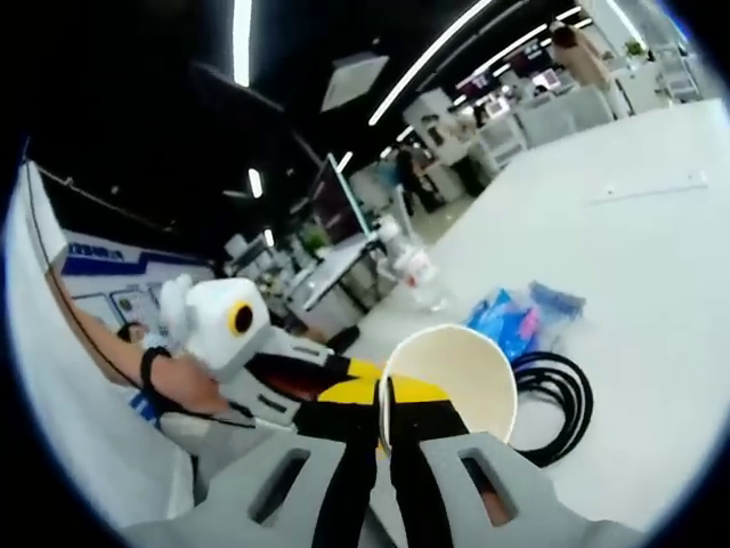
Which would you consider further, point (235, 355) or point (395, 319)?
point (395, 319)

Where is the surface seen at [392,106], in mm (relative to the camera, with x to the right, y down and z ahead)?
(300, -2981, 3763)

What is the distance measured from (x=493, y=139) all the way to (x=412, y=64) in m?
1.986

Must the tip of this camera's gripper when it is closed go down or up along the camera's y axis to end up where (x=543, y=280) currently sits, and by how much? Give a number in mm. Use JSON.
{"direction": "up", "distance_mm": 37}

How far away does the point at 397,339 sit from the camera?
1.432ft

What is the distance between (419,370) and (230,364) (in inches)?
5.21

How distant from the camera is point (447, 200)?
3.970 m

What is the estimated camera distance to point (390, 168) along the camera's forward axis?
4190 mm

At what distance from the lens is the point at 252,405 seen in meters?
0.135

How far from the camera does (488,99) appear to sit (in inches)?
102.49

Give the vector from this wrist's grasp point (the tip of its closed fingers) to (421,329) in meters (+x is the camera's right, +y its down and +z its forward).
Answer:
(0.068, 0.054, 0.287)

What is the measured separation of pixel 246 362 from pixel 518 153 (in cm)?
310.7

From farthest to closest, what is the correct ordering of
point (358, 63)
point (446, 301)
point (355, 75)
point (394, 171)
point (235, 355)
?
point (394, 171)
point (355, 75)
point (358, 63)
point (446, 301)
point (235, 355)

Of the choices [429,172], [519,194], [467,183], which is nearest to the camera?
[519,194]

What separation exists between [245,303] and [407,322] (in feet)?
1.164

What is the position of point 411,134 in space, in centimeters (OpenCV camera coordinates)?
(63.0, -243.9, 391.3)

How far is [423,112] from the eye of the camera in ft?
11.543

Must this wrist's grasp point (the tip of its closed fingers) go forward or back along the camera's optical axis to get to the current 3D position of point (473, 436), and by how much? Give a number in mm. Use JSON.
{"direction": "back", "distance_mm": 75}

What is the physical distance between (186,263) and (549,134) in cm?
512.7

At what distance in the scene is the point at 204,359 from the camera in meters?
0.130

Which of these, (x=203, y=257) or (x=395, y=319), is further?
(x=203, y=257)

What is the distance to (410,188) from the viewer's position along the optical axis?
4201mm

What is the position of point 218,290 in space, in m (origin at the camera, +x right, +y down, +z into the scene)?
(-0.115, 0.017, 0.149)

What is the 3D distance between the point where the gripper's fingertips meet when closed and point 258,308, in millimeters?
117

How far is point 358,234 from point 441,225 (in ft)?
10.175

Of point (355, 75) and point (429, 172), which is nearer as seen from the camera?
point (355, 75)

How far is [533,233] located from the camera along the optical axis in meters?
0.391
